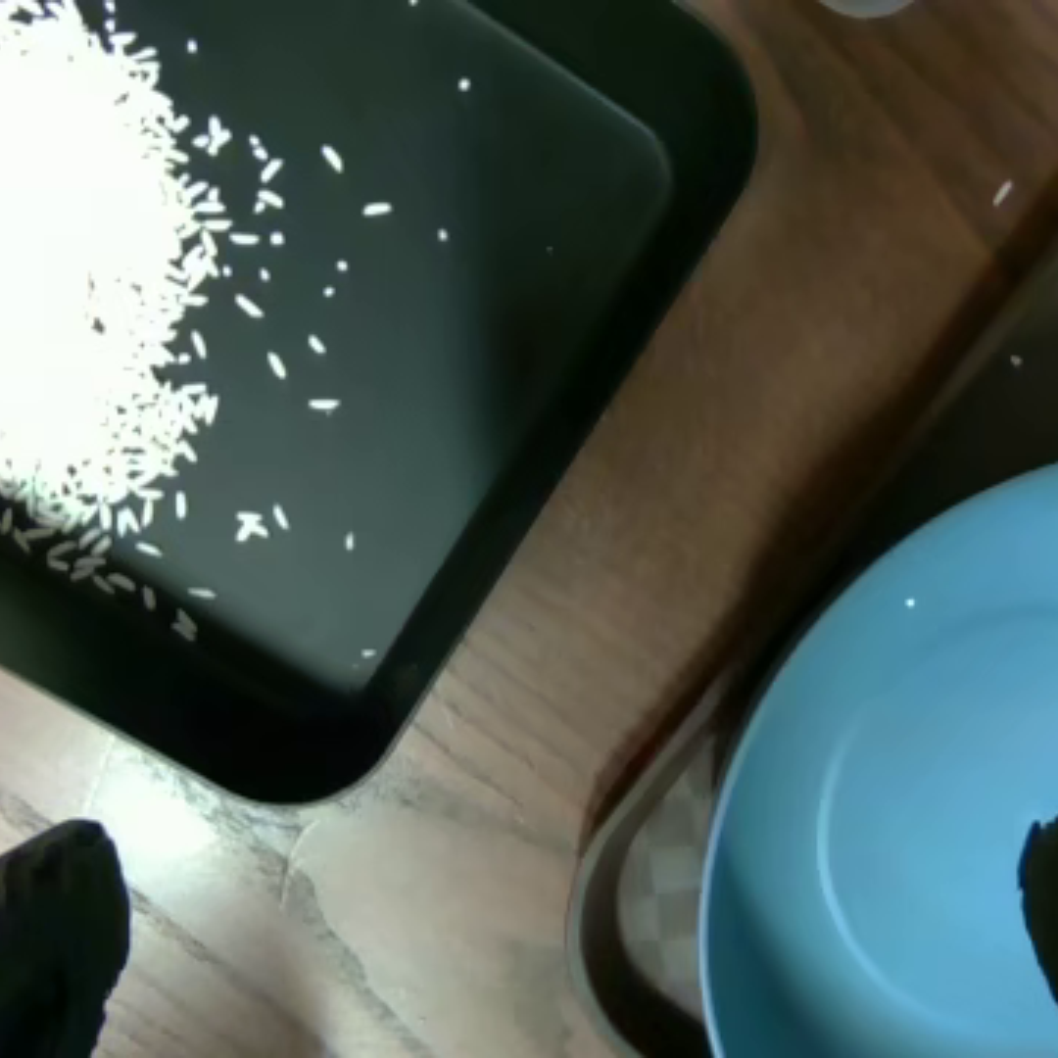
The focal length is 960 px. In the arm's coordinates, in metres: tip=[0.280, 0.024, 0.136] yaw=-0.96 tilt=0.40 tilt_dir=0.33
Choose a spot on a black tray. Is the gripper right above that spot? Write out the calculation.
Black tray: pixel (571, 160)
Spot straight below the gripper: (497, 623)
Offset right in the image ≈ 0.018 m
Offset up in the image ≈ 0.112 m
Image right, in the arm's axes = (cos(yaw), sin(yaw)) = (cos(-0.96), sin(-0.96)) = (0.574, -0.819)
Image up, in the arm's axes = (-sin(yaw), cos(yaw)) = (0.819, 0.574)
Move = offset right × image right + offset up × image up = 0.018 × (0.574, -0.819) + 0.112 × (0.819, 0.574) = (0.102, 0.050) m
Goal = tip + move = (0.280, 0.024) + (0.102, 0.050) = (0.382, 0.074) m
Distance to move = √(0.102² + 0.050²) = 0.114 m
Lined up (within 0.02 m)? 0.114 ≥ 0.02, so no
